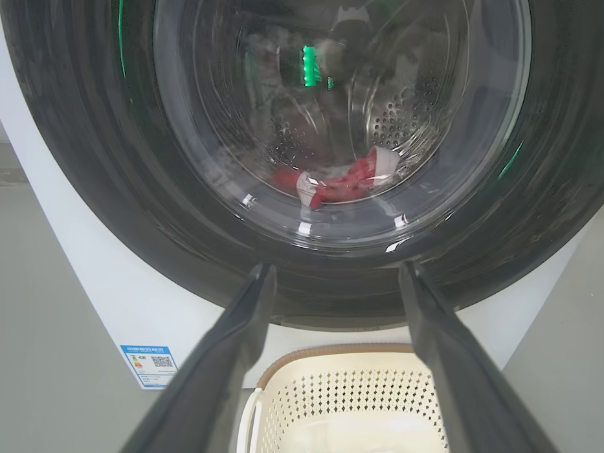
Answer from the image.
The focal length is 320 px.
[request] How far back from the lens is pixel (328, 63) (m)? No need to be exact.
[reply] Around 0.32 m.
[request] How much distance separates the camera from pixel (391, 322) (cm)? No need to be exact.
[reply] Around 34 cm.
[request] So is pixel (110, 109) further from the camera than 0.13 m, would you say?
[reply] Yes.
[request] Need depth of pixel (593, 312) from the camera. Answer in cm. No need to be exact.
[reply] Around 62 cm.
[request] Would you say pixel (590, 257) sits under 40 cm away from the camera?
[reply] No.
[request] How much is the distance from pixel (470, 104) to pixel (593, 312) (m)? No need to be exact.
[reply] Around 0.67 m.
